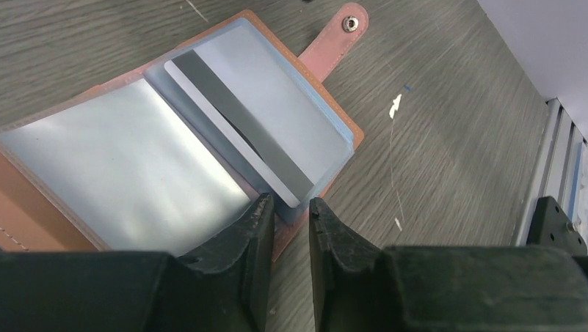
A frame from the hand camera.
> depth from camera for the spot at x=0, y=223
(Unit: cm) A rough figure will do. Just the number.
10
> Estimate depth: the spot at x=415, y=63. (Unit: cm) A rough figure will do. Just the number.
27
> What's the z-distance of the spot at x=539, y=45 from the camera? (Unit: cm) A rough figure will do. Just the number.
41
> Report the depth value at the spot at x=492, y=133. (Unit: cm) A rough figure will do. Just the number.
30
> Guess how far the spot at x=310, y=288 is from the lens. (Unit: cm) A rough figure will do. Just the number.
15
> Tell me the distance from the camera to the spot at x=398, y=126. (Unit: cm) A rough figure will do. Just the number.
23
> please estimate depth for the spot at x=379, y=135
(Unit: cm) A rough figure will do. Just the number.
22
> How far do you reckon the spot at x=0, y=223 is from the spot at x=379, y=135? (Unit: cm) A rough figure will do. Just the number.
19
